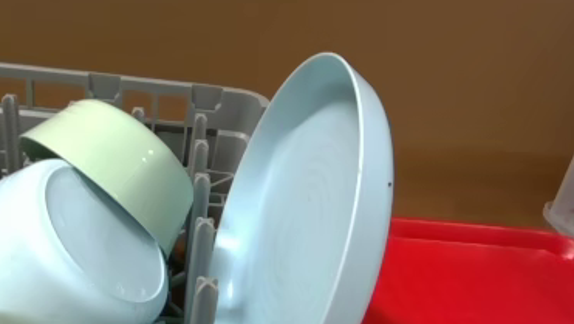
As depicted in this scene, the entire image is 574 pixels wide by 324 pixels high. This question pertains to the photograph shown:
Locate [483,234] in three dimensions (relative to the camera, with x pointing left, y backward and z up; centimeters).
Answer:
(-18.2, -50.1, -6.9)

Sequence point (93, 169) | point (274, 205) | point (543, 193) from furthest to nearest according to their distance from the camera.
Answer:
point (543, 193), point (274, 205), point (93, 169)

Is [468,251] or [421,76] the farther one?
[421,76]

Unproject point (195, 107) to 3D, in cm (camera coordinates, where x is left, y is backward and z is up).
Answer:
(8.6, -46.5, 5.0)

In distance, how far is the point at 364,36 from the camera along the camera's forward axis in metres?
0.624

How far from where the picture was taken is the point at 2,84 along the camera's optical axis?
43.7 centimetres

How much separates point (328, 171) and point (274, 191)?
0.062m

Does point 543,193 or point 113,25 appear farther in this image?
point 543,193

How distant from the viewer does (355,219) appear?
7.09 inches

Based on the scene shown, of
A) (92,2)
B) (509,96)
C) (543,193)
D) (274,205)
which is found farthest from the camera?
(509,96)

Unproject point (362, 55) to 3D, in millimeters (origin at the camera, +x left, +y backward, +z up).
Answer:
(-88, -634, 129)

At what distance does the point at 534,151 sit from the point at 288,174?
565 mm

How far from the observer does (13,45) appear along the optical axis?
53.1 centimetres

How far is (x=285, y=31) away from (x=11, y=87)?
309mm

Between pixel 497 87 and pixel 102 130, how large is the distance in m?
0.575

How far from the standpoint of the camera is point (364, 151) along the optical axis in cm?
18.6

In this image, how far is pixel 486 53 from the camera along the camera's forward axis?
67.2cm

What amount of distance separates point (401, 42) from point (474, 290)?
1.064ft

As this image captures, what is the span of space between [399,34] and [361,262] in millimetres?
501

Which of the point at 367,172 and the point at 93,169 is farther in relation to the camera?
the point at 93,169

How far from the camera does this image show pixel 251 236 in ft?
1.087

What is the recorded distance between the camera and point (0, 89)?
437 mm

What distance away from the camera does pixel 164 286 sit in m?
0.258
